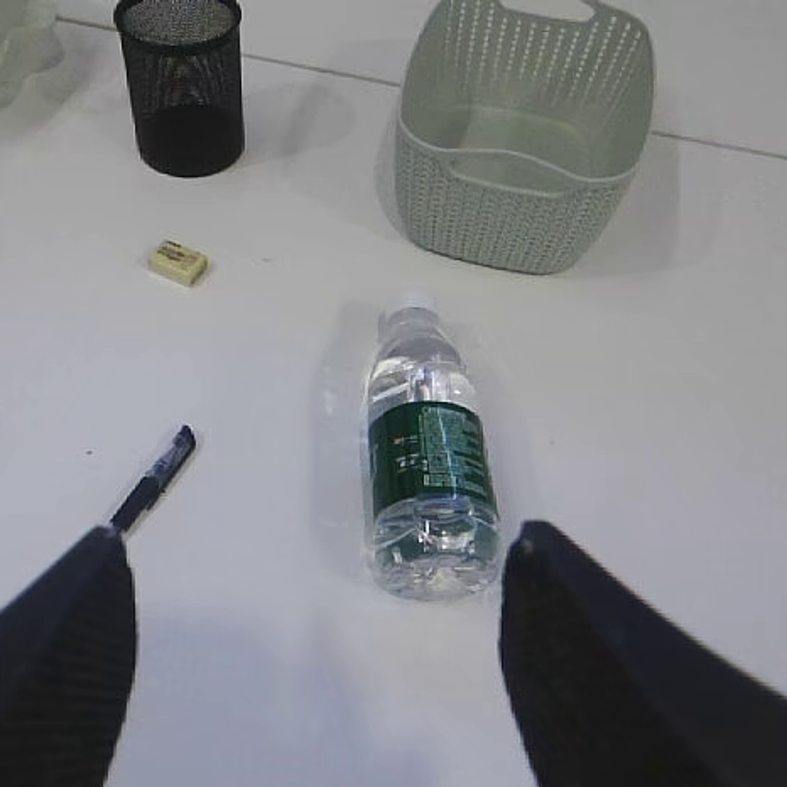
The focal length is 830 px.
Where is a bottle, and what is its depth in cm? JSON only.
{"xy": [433, 544], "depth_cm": 37.4}
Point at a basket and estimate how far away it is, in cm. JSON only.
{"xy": [527, 108], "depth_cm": 65.9}
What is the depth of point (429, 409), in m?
0.41
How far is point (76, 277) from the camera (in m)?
0.54
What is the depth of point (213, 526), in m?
0.43
